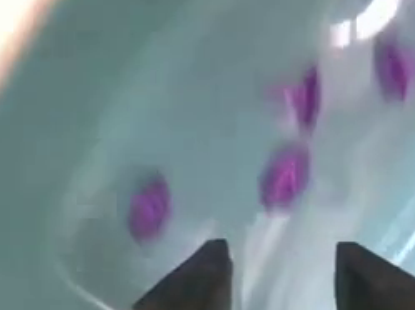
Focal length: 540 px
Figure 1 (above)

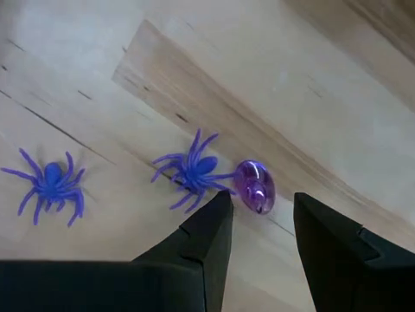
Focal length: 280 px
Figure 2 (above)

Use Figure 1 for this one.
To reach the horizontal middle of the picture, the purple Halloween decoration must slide left.
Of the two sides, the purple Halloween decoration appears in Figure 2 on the left.
